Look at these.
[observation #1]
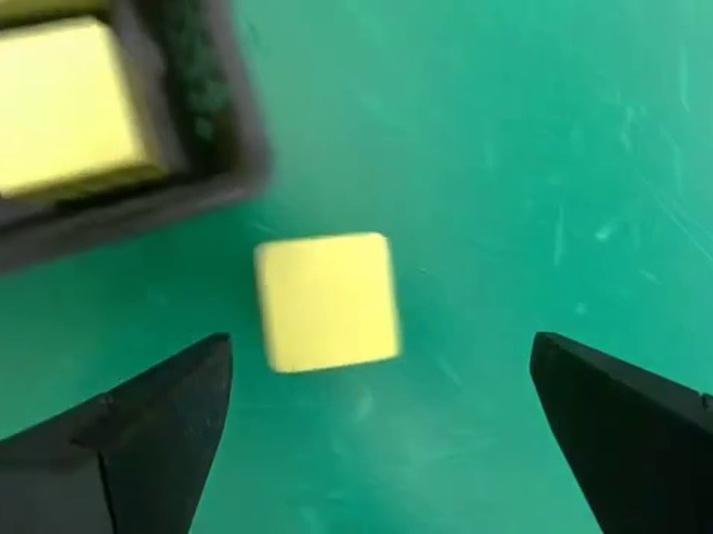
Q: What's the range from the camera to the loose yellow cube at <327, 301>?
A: 9.3 cm
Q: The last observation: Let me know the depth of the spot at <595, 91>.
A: 14.3 cm
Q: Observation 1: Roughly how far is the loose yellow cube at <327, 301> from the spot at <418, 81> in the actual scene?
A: 7.3 cm
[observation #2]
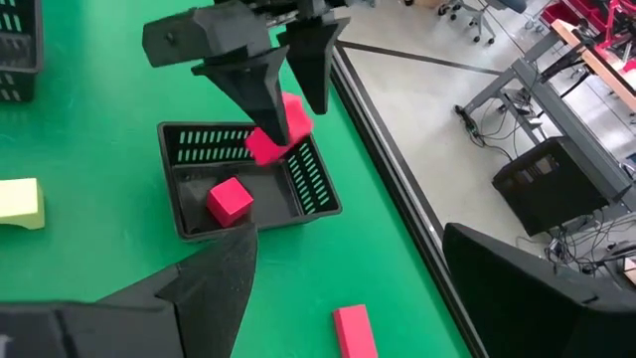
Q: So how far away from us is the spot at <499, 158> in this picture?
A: 241.7 cm
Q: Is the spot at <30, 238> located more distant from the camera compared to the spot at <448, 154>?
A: no
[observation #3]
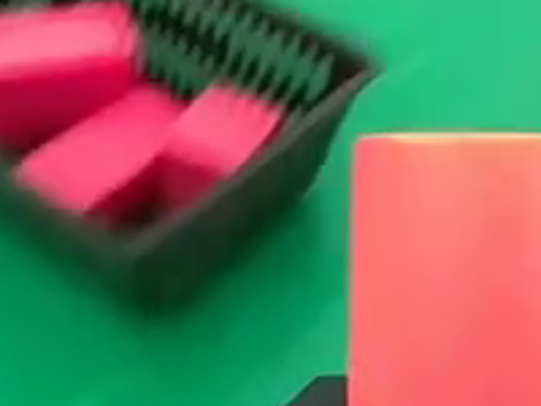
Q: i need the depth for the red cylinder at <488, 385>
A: 7.6 cm
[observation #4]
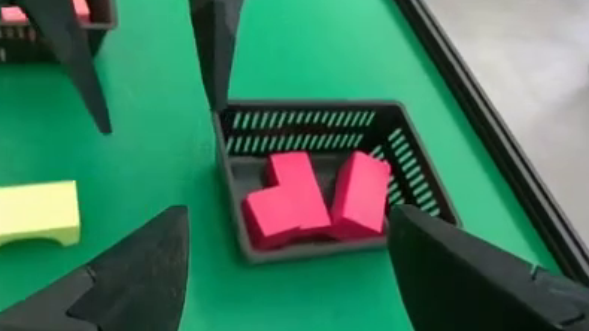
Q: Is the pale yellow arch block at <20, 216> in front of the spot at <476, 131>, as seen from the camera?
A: yes
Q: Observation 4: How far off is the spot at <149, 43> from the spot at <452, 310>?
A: 35.0 cm
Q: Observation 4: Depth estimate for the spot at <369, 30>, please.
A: 49.2 cm
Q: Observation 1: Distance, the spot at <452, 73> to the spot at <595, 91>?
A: 4.4 cm
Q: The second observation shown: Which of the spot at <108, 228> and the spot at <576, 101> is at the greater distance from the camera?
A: the spot at <576, 101>
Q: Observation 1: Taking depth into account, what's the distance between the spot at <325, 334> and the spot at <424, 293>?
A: 4.9 cm
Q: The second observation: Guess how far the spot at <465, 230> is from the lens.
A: 9.6 cm
